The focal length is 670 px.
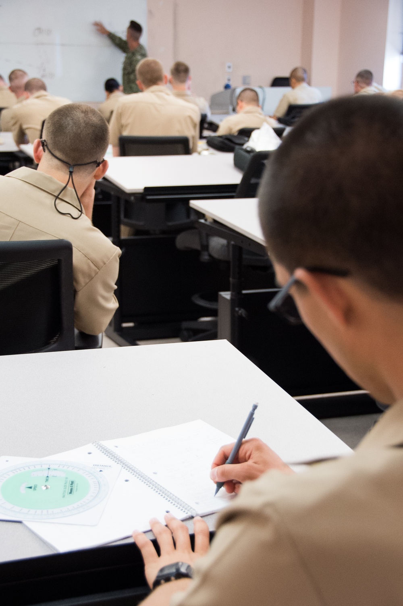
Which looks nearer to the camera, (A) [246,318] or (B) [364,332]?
(B) [364,332]

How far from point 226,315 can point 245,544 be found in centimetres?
223

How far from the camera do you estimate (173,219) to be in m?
3.65

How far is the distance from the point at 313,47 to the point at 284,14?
684 millimetres

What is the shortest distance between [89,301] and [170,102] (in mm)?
3160

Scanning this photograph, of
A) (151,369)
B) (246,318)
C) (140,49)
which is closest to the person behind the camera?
(151,369)

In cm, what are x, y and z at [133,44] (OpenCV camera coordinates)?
(-77, -291, 757)

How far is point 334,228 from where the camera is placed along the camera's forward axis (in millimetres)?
496

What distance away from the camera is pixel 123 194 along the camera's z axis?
3.15 meters

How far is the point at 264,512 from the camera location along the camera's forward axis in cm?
45

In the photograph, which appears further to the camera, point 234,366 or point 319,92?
point 319,92

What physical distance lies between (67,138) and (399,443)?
1775 millimetres

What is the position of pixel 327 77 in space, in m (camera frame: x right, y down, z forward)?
(2.04, -3.67, 10.94)

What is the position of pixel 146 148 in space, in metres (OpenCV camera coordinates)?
(-0.32, -0.91, 3.95)

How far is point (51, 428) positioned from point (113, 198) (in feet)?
8.23

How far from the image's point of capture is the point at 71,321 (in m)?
1.64

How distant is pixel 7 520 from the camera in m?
0.82

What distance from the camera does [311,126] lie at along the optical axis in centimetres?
53

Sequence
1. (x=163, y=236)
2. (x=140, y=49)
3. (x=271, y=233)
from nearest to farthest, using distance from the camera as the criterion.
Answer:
(x=271, y=233), (x=163, y=236), (x=140, y=49)

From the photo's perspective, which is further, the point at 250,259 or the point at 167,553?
the point at 250,259

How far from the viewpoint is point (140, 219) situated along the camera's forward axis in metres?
3.66

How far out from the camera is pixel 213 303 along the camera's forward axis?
135 inches

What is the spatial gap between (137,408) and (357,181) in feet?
2.42
